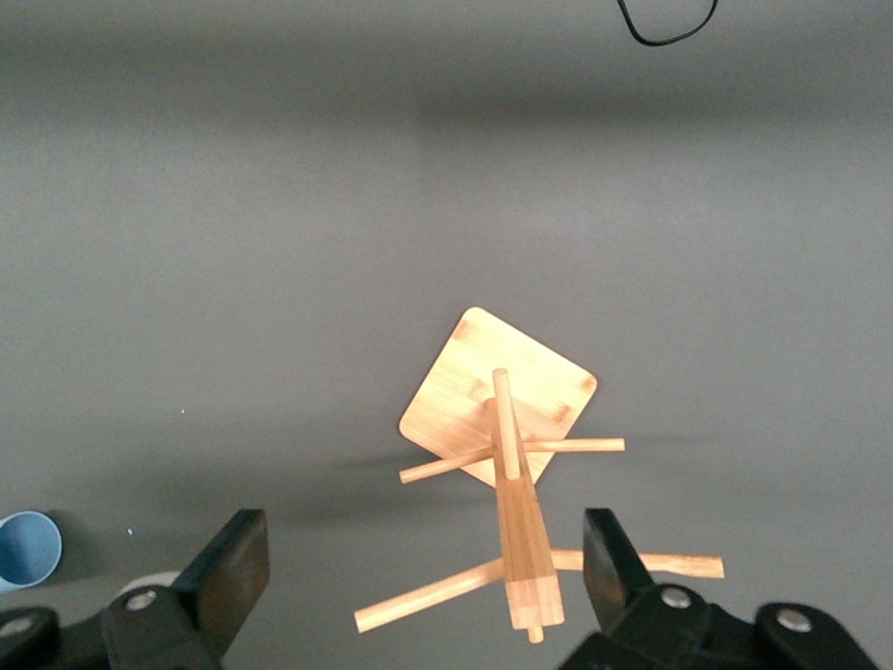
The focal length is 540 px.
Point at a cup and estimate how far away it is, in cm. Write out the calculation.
Pixel: (29, 533)
Endpoints: (31, 511), (31, 585)
Span in the image = 585 − 511 = 74 px
Real span ≈ 8.5 cm
Distance from the camera = focal length × real span / span in the image = 540 × 8.5 / 74 = 62.0 cm
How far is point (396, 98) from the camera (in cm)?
55.6
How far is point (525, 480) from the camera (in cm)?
36.0
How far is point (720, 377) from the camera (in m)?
0.583
